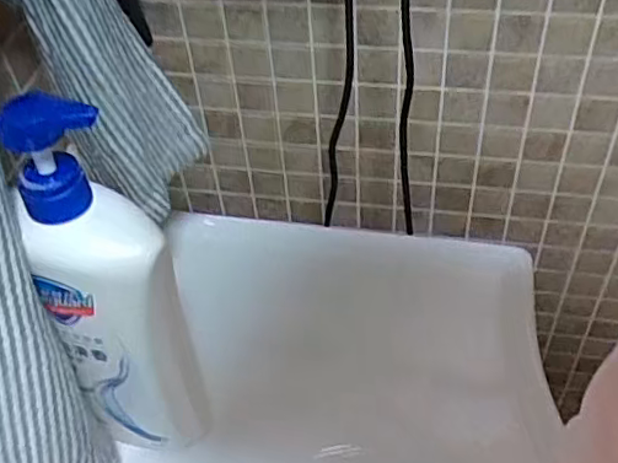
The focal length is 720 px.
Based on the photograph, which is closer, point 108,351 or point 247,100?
point 108,351

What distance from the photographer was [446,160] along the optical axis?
748 millimetres

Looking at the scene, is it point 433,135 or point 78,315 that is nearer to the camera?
point 78,315

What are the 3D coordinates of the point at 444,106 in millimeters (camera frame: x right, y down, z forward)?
(130, -121, 694)

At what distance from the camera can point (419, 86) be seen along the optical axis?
67.8 cm

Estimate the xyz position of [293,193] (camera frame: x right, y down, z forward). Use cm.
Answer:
(-1.8, -4.4, 83.3)

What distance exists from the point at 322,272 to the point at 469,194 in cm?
19.8

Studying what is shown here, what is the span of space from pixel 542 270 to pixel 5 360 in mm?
628

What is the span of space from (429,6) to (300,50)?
130 mm

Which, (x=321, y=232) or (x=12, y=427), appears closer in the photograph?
(x=12, y=427)

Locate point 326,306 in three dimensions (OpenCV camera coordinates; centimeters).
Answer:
(1.7, 7.4, 71.5)

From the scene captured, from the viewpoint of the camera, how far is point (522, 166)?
2.393 feet

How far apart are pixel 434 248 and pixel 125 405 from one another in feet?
1.01

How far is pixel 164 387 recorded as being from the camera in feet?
1.54

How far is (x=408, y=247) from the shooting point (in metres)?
0.66

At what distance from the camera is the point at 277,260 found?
698mm

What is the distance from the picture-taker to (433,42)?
650mm

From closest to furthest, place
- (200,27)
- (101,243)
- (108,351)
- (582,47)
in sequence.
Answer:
(101,243) < (108,351) < (582,47) < (200,27)

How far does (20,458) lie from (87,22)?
25.5cm

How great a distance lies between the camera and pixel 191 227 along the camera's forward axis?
0.70 metres

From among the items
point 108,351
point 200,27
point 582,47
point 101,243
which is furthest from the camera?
point 200,27

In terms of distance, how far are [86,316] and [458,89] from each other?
418 millimetres

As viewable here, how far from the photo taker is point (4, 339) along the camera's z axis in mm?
381
